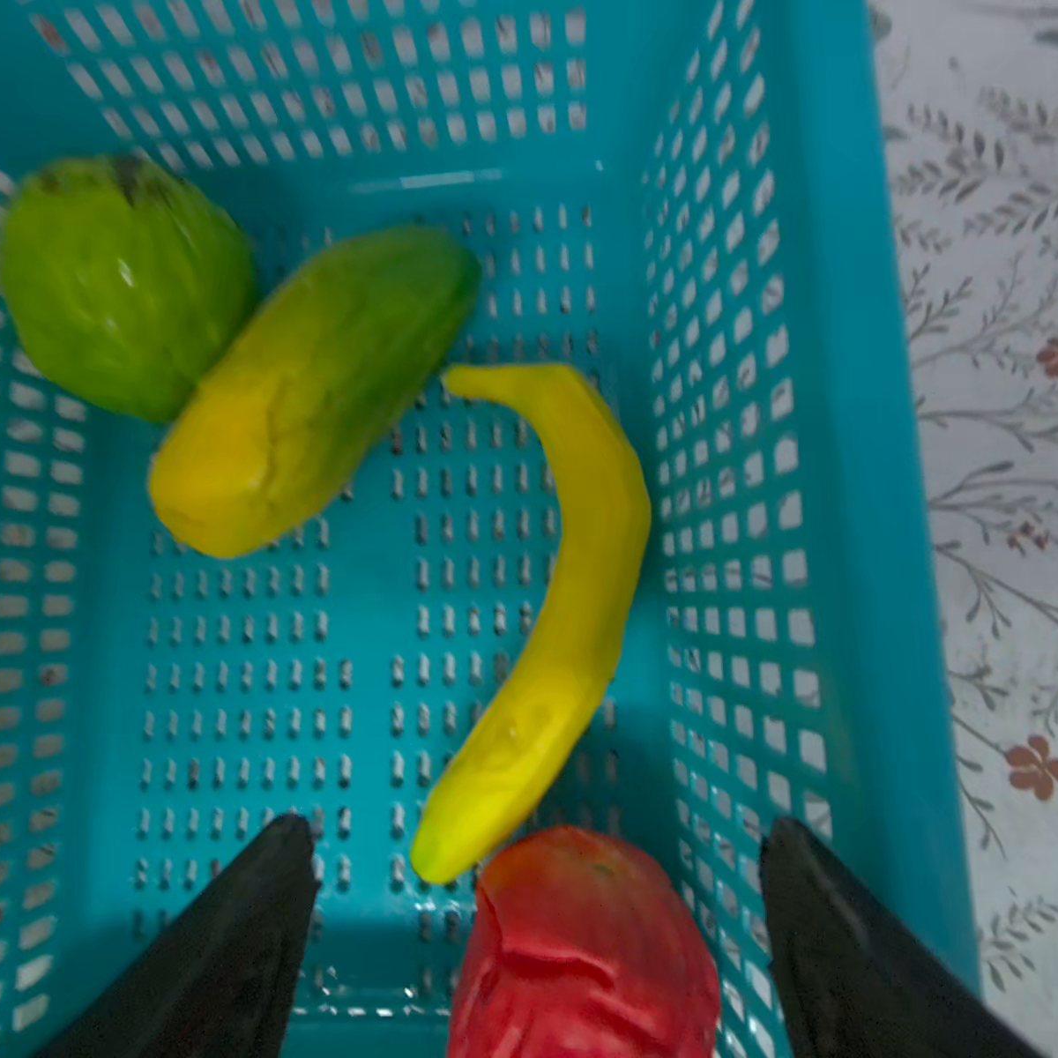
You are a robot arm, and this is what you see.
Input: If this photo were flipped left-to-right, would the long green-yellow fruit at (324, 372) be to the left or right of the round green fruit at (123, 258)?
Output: left
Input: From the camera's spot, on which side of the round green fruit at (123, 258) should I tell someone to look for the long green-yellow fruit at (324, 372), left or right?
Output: right
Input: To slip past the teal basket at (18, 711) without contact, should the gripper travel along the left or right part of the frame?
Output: right
